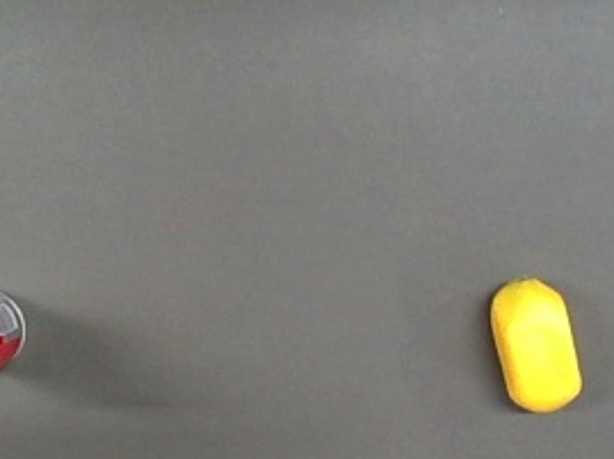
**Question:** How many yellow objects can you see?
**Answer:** There is one yellow object.

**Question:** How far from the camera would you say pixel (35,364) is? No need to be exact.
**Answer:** 57cm

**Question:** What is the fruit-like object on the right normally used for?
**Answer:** A fruit like that is normally used for adding flavour to food and drinks.

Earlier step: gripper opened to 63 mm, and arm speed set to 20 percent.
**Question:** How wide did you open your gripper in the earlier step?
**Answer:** I opened my gripper to 63 mm.

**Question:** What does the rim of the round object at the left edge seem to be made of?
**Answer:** The rim seems to be made of shiny metal.

